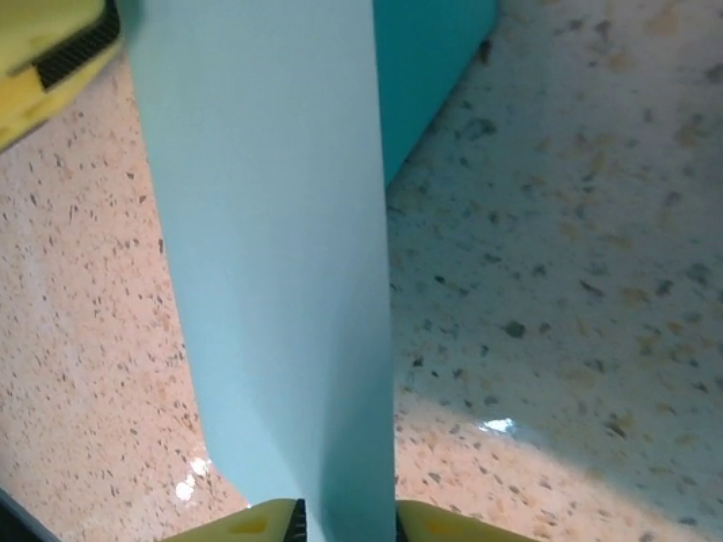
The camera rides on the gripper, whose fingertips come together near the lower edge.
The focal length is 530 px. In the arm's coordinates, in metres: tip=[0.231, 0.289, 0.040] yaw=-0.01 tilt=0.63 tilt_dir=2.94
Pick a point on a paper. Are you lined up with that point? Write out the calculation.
Paper: at (267, 243)
Going straight down, the gripper lands at: (350, 518)
Gap right in the picture ≈ -0.021 m
Gap up in the picture ≈ 0.047 m
Picture right, in the arm's axes = (cos(yaw), sin(yaw)) = (cos(-0.01), sin(-0.01)) = (1.000, -0.010)
Picture up, in the arm's axes = (-sin(yaw), cos(yaw)) = (0.010, 1.000)
Move = gap right × picture right + gap up × picture up = -0.021 × (1.000, -0.010) + 0.047 × (0.010, 1.000) = (-0.021, 0.047) m
Goal = tip + move = (0.231, 0.289) + (-0.021, 0.047) = (0.210, 0.336) m
Length of the move = √((-0.021)² + 0.047²) = 0.051 m
Lined up (within 0.02 m)? 0.051 ≥ 0.02, so no
